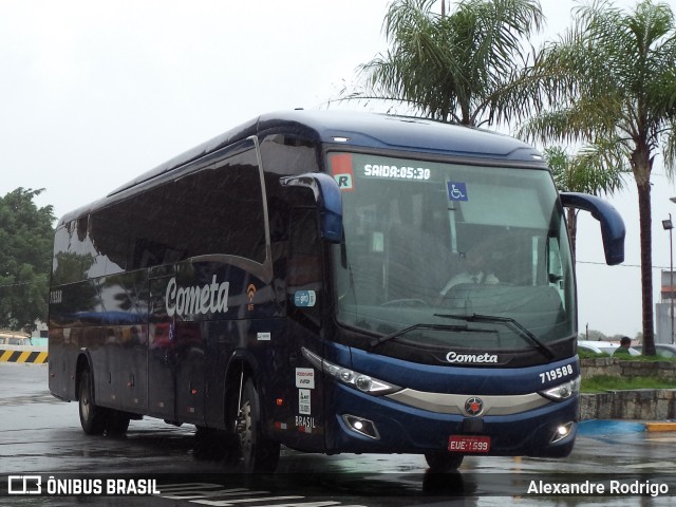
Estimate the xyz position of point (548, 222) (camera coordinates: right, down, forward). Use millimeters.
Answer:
(1903, -281, 11945)

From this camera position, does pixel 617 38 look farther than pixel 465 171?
Yes

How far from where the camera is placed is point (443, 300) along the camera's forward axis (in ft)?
36.6

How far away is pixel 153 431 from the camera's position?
19.9 meters

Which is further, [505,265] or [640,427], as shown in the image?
[640,427]

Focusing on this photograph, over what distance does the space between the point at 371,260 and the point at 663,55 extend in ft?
53.8

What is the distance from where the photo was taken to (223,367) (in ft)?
43.9

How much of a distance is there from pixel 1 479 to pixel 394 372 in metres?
3.98

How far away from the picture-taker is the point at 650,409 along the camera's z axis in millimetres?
22516

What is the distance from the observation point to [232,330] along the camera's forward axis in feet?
43.3

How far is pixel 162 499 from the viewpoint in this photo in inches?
422

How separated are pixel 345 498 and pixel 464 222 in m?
2.61

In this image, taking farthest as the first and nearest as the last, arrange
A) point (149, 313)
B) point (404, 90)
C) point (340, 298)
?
point (404, 90)
point (149, 313)
point (340, 298)

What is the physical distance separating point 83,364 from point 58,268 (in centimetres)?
285

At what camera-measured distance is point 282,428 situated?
11836 mm

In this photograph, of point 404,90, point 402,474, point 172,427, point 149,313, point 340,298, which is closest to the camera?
point 340,298

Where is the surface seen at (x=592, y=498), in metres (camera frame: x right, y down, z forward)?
(2.10, 2.03, 10.96)

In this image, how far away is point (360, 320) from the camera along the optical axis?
1097 centimetres

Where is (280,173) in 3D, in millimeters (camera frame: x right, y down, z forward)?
(-532, -737, 12227)

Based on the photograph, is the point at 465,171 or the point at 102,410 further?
the point at 102,410

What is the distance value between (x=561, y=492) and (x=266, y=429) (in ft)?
8.99

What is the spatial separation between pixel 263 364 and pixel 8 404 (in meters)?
15.2

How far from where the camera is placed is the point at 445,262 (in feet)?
37.1
